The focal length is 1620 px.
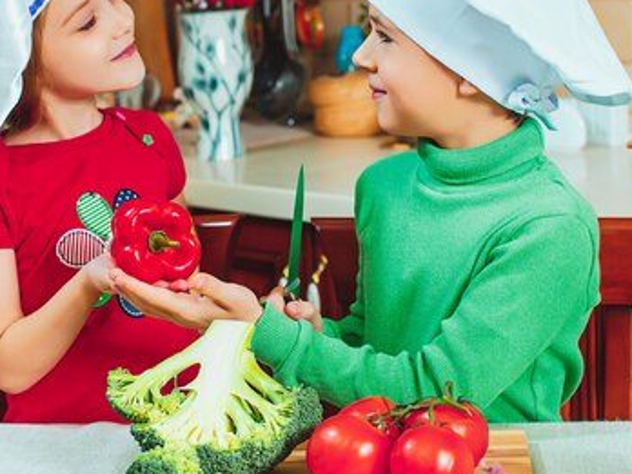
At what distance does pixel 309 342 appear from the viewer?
142 cm

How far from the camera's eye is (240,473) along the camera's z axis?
123cm

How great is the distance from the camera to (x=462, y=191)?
1.56m

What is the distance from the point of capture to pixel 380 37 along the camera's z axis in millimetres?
1588

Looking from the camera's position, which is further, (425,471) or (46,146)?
(46,146)

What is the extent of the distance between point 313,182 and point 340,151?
0.30 m

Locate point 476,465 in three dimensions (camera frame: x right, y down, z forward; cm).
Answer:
(12, 17, 122)

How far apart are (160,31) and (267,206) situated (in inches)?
32.8

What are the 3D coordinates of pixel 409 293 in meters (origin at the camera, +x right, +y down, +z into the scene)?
(0.09, 0.05, 1.59)

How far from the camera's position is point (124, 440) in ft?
4.58

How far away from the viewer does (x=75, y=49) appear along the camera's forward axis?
1.76 meters

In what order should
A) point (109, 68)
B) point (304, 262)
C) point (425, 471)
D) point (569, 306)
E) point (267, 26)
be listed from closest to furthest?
point (425, 471) < point (569, 306) < point (109, 68) < point (304, 262) < point (267, 26)

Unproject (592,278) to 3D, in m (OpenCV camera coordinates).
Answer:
(0.25, 0.04, 1.49)

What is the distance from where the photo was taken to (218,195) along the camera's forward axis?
2.66 meters

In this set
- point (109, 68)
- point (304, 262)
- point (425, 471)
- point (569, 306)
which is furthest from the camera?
point (304, 262)

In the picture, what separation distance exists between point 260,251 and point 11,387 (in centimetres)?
96

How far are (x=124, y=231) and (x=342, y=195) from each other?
1000mm

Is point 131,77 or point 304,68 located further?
point 304,68

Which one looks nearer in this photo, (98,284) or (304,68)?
(98,284)

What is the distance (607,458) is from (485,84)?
15.8 inches

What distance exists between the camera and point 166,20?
135 inches

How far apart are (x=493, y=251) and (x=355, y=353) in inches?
6.4

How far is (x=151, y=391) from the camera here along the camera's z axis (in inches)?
51.3
